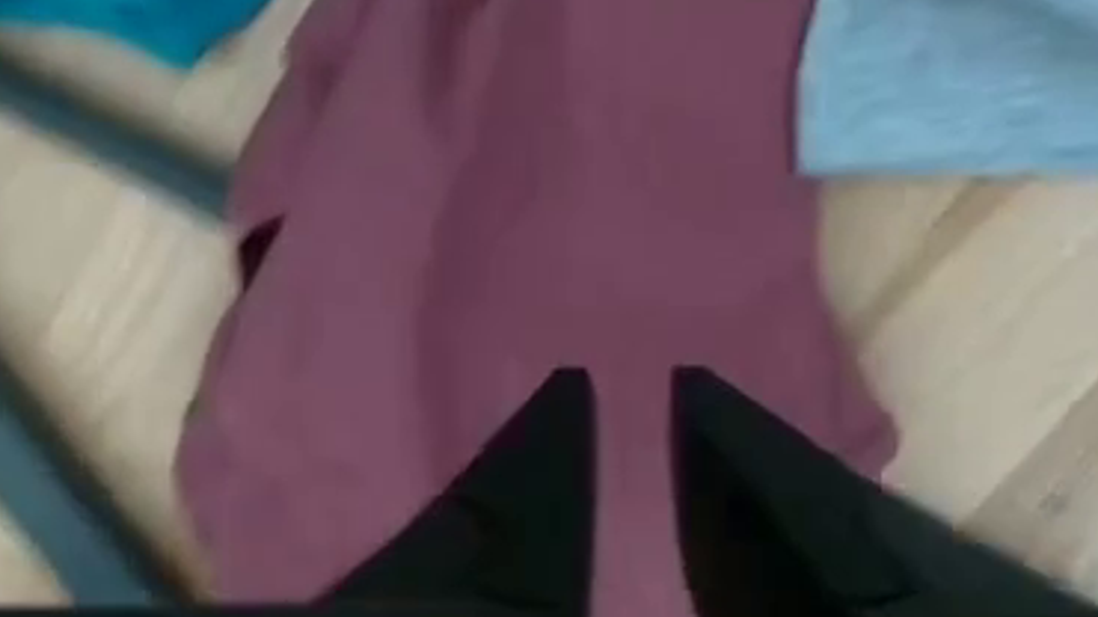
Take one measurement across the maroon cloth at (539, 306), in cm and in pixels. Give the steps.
Real span ≈ 12.2 cm
Edges: (249, 247), (856, 371)
Apparent span = √((856 - 249)² + (371 - 247)²) = 620 px
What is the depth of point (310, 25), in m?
0.169
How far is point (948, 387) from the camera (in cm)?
20.3
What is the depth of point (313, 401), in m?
0.173
